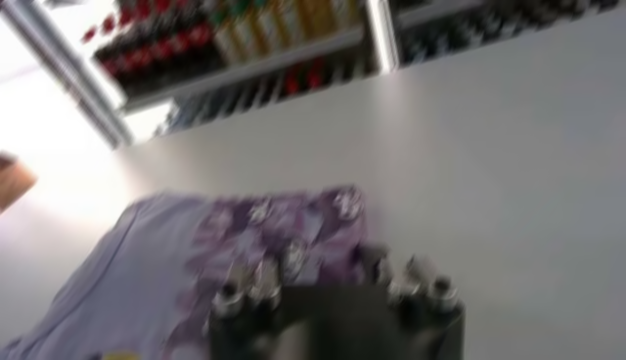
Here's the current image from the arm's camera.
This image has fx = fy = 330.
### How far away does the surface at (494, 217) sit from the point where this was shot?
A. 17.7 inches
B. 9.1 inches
B

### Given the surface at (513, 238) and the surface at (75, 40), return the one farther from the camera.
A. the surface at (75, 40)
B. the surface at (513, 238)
A

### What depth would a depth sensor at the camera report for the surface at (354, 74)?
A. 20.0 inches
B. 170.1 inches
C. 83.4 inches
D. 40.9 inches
D

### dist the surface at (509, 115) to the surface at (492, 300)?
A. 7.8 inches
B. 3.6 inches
A

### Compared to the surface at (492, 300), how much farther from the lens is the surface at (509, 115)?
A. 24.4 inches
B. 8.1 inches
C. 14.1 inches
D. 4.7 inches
D

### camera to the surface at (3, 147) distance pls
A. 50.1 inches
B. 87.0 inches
B

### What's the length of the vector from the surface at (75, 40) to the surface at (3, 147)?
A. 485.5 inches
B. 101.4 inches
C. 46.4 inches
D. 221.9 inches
C

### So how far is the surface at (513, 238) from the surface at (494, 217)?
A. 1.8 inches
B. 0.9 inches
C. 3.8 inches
B

